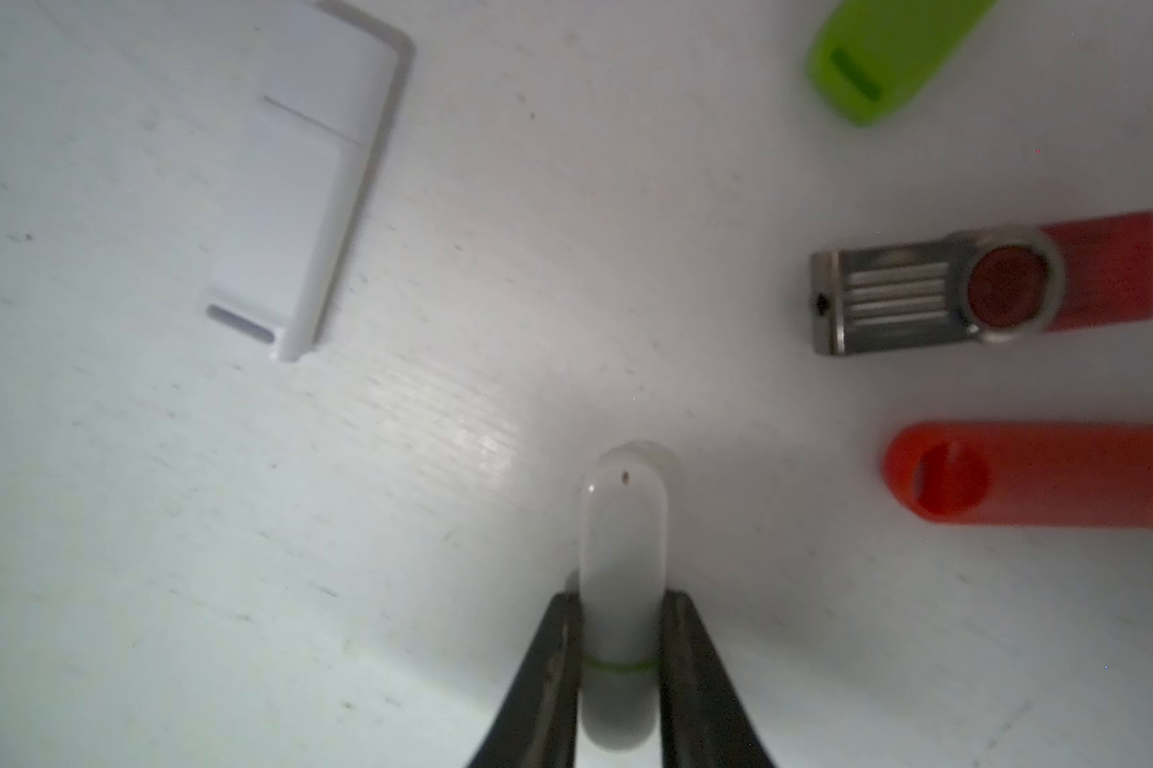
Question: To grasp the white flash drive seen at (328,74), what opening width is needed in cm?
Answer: ~2.1 cm

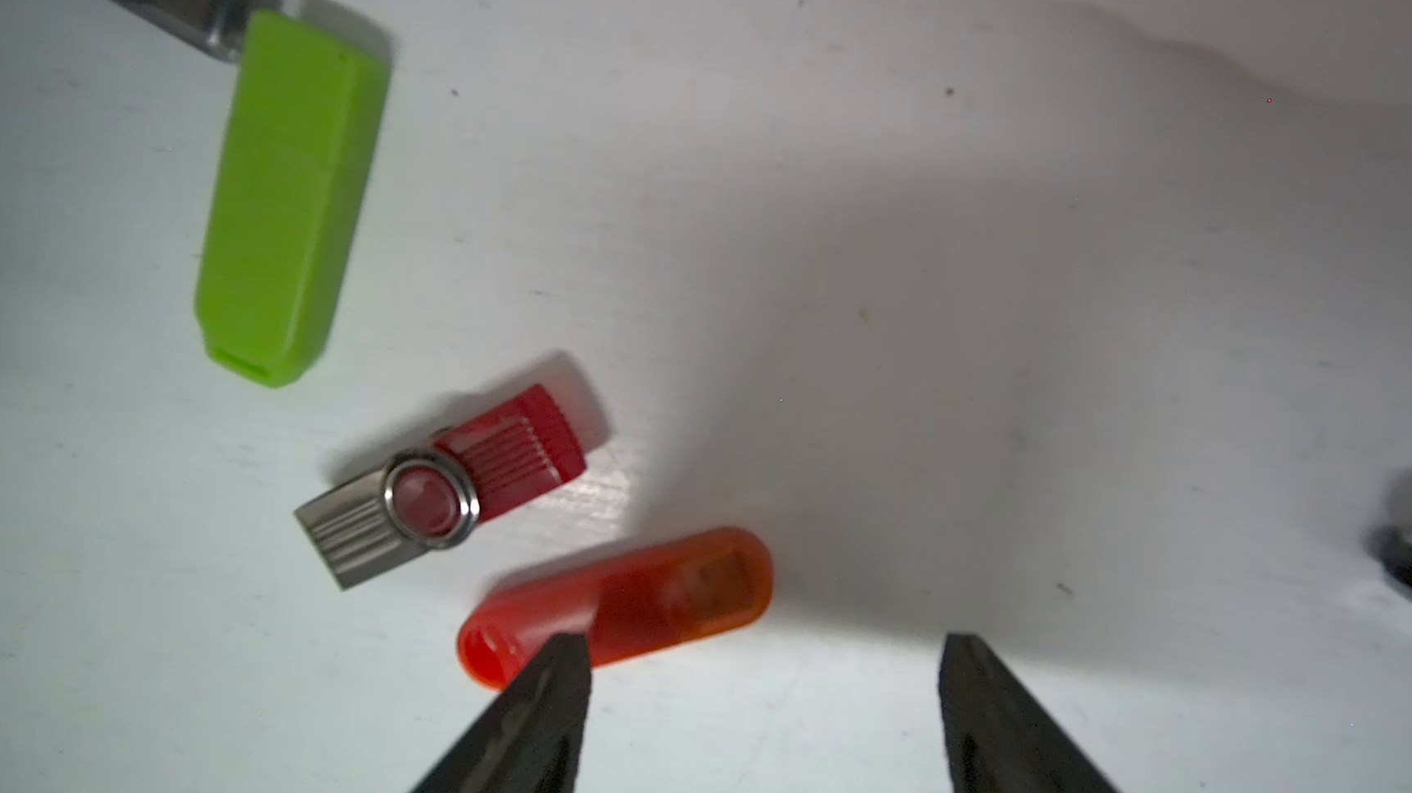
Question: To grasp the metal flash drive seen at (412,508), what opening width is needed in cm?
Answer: ~1.7 cm

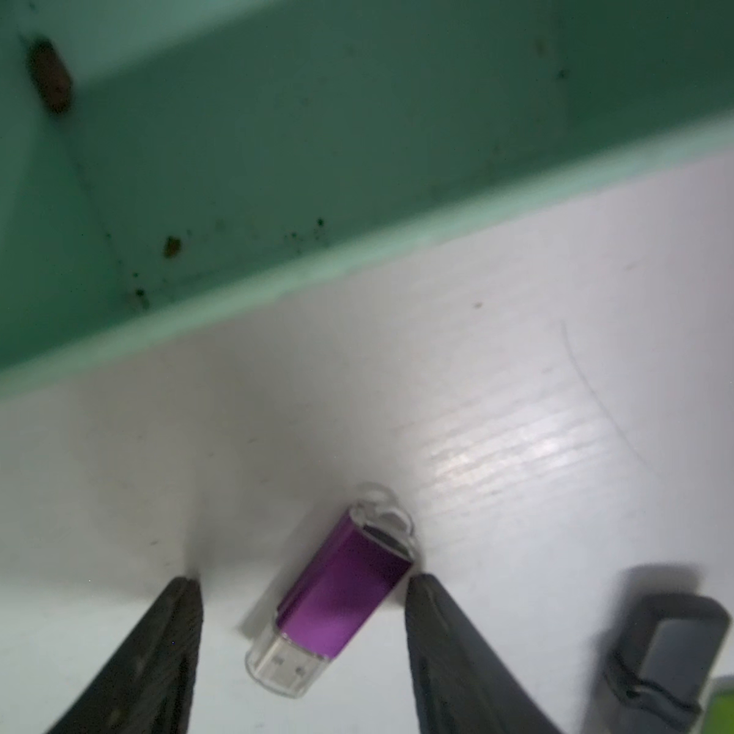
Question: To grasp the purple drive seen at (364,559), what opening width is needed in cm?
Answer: ~1.6 cm

